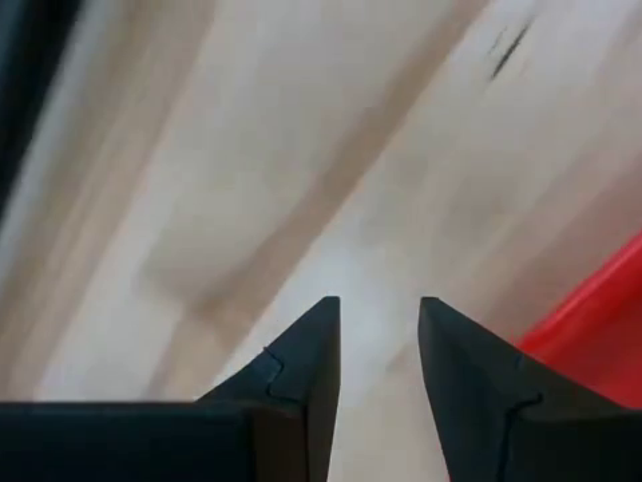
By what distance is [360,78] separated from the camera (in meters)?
0.12

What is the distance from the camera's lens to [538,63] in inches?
4.32

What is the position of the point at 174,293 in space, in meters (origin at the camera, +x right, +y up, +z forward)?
(-0.051, -0.019, 0.155)

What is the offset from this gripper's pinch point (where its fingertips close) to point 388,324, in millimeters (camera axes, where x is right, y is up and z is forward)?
(6, -7, 31)

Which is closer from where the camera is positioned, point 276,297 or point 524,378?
point 524,378

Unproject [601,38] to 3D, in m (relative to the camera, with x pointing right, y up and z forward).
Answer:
(0.071, 0.051, 0.105)

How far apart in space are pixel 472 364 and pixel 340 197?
0.07m

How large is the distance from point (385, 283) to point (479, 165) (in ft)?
0.15

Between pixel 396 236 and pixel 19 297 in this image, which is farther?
pixel 19 297

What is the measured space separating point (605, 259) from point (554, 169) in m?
0.03

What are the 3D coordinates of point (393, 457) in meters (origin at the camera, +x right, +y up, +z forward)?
(0.026, -0.078, 0.154)

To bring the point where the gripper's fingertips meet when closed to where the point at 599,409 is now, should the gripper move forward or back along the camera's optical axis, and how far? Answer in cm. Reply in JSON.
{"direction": "back", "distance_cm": 5.5}

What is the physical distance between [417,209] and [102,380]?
0.456ft

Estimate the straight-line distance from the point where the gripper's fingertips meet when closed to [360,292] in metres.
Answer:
0.03

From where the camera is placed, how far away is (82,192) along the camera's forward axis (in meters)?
0.15

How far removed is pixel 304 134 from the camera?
0.422ft

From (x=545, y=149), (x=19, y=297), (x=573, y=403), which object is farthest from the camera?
(x=19, y=297)

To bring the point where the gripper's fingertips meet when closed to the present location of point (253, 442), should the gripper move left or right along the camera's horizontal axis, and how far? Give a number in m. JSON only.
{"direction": "left", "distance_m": 0.022}

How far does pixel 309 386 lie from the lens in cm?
6.4

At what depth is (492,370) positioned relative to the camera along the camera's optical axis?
0.07 metres

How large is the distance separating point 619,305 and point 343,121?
3.79 inches

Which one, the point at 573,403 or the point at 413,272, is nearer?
the point at 573,403

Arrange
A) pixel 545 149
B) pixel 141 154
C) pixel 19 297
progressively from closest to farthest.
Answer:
pixel 545 149, pixel 141 154, pixel 19 297

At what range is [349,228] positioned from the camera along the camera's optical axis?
0.13m

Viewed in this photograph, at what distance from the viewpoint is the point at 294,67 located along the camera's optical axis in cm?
12.4

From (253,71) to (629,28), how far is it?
99mm

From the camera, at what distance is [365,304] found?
0.14 m
